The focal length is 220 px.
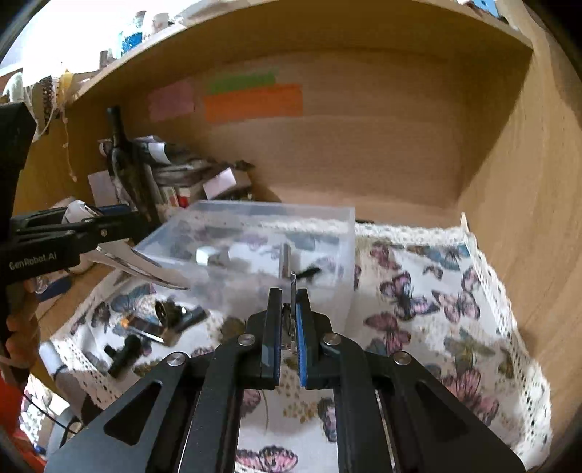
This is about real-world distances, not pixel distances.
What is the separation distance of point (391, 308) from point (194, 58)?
475 mm

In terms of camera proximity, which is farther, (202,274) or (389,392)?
(202,274)

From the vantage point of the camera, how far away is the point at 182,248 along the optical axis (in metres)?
0.346

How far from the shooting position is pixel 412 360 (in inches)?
2.47

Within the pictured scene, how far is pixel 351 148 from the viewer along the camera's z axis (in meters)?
0.377

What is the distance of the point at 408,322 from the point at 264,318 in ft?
0.642

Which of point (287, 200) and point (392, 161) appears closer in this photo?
point (392, 161)

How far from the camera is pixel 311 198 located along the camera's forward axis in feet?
1.479

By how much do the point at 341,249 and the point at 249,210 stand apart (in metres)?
0.156

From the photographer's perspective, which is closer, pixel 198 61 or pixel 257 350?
pixel 257 350

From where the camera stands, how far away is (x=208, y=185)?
1.348 feet

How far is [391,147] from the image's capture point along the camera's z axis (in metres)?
0.353

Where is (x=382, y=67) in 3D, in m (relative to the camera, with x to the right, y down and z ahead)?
(0.169, -0.302, 0.275)

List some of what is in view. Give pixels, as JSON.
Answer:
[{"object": "shelf side wall", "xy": [527, 218]}, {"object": "metal rod", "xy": [285, 259]}]

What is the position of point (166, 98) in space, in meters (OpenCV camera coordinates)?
(-0.281, -0.337, 0.400)

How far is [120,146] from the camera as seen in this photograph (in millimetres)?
303

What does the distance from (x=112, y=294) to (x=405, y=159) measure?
0.548m

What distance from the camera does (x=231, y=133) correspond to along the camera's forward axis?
0.420m
